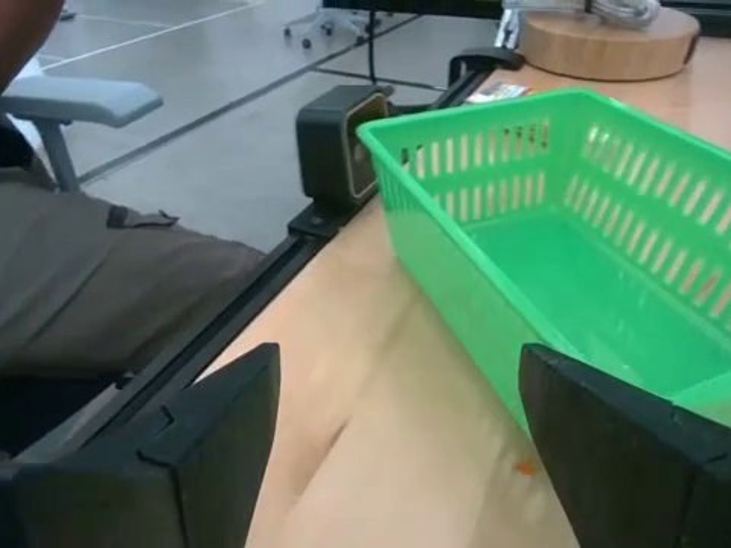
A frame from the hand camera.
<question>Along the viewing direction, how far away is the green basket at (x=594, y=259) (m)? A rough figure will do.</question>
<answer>Roughly 0.22 m.</answer>
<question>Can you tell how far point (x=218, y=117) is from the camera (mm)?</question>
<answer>2315 mm from the camera.</answer>
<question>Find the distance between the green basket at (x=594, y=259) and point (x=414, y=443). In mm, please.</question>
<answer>My estimate is 125 mm.</answer>
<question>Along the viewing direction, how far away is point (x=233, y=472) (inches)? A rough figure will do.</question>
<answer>It's roughly 3 in from the lens.</answer>
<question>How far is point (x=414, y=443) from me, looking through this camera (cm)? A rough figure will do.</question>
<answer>It's roughly 15 cm from the lens.</answer>
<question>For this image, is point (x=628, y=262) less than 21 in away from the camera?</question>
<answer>yes</answer>
